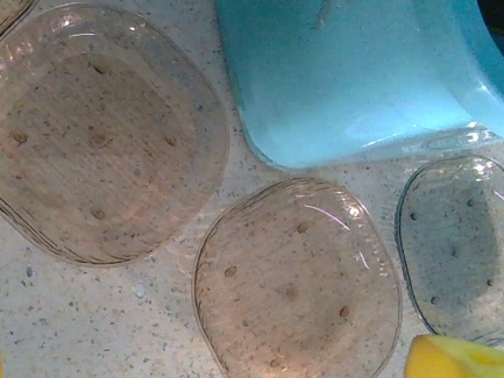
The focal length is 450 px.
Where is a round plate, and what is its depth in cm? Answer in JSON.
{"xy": [92, 129], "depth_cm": 27.5}
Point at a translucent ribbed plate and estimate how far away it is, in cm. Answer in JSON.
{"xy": [296, 285], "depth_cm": 30.6}
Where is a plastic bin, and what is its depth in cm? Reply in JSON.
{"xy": [361, 47], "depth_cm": 18.3}
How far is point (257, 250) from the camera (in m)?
0.300
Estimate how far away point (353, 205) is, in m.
0.332
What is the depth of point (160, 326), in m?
0.271
